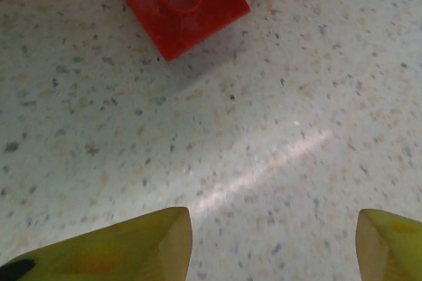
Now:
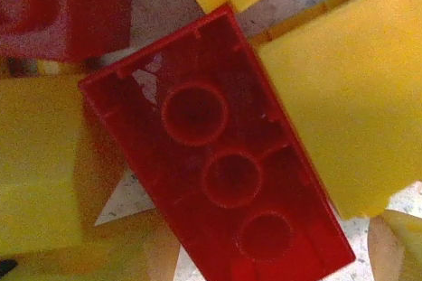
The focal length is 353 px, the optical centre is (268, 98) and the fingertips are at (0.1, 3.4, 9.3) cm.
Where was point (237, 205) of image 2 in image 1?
out of view
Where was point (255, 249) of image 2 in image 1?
[176, 0]
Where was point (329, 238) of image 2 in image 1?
out of view
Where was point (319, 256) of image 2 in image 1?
[224, 7]
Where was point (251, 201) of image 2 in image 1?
out of view
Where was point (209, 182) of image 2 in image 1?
out of view
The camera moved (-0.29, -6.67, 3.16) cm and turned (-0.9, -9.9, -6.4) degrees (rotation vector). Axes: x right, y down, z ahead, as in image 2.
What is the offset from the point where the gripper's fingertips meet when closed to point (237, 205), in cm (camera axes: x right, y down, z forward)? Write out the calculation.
Same point in image 1: out of view, so can't triangulate
Depth by eye ≈ 7.4 cm
Right of the camera = (x − centre x) × depth / focal length = (237 − 268) × 7.4 / 353 = -0.6 cm
Down from the camera = (y − centre y) × depth / focal length = (205 − 98) × 7.4 / 353 = 2.2 cm
From the fingertips = (right, down, depth) − fingertips = (-0.6, 2.2, 7.4) − (0.1, 3.4, 9.3) = (-0.7, -1.2, -1.9) cm
Between the fingers? no
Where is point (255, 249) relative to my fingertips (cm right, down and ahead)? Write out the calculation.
Same point in image 1: (176, 0)
Lens distortion: small
Corrected for the turn = (176, 0) rotated by (0.9, 9.9, 6.4) degrees = (250, -9)
Disparity in y = -9 − 249 = -258 px
Pixels from centre = -9 − 98 = -107 px
Depth = (focal length × move down − pixels from centre × move ahead) / disparity = (353 × (-6.67) − (-107) × 3.16) / (-258) = (-2354.51 − (-338.12)) / (-258) = -2016.39 / (-258) = 7.8 cm
Right of the camera = (x − centre x) × depth / focal length = (255 − 268) × 7.8 / 353 = -0.3 cm
Down from the camera = (y − centre y) × depth / focal length = (249 − 98) × 7.8 / 353 = 3.3 cm
From the fingertips = (right, down, depth) − fingertips = (-0.3, 3.3, 7.8) − (0.1, 3.4, 9.3) = (-0.4, -0.1, -1.5) cm
Between the fingers? yes
